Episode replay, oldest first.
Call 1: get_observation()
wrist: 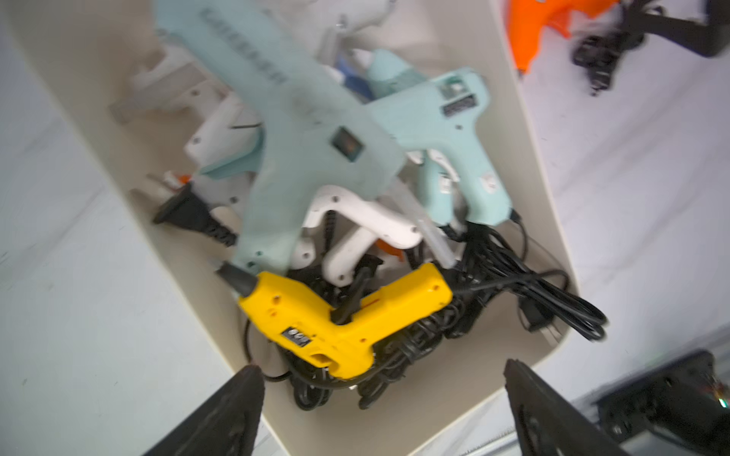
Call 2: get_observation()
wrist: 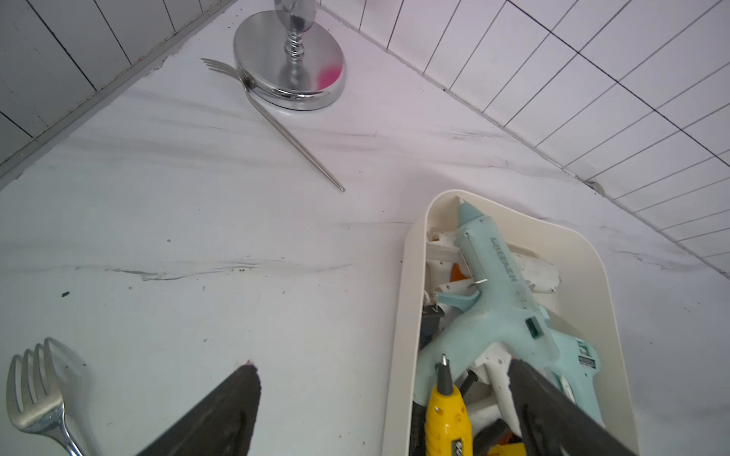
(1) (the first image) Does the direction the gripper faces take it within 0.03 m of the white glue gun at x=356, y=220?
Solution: yes
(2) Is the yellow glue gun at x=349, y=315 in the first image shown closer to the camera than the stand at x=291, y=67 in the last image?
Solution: yes
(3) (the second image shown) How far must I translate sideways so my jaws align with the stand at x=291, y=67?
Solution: left by 0.111 m
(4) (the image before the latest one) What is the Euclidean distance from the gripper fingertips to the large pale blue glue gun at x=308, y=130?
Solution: 0.113 m
